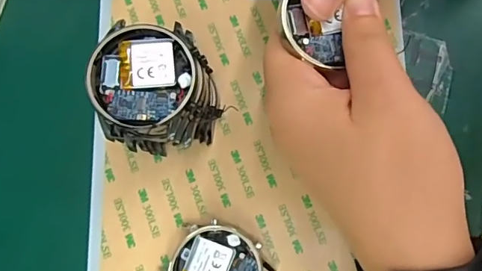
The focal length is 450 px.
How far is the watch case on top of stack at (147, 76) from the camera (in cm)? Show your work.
Opposite edges: (86, 76), (195, 76)
Real size ≈ 4.7 cm
Size in the image = 195 - 86 = 109 px
Depth = focal length · real size / size in the image = 450 · 4.7 / 109 = 19.4 cm
